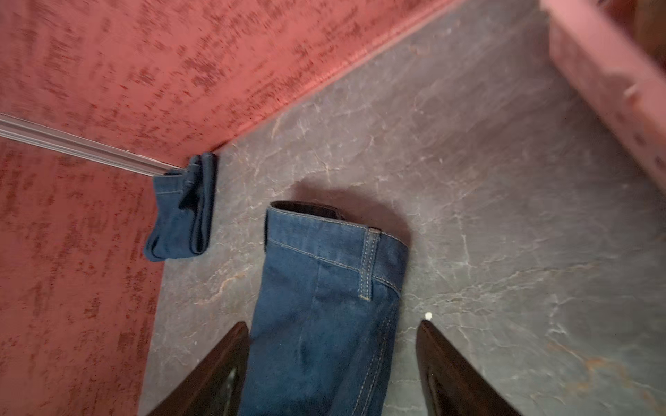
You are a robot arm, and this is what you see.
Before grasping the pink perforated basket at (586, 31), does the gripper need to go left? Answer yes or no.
No
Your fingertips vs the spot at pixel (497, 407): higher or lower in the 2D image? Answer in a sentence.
In the 2D image, the fingertips appear higher than the spot at pixel (497, 407).
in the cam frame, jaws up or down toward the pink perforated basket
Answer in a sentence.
Move up in the image.
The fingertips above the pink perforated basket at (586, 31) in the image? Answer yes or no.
No.
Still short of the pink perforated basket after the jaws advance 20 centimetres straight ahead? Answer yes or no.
No
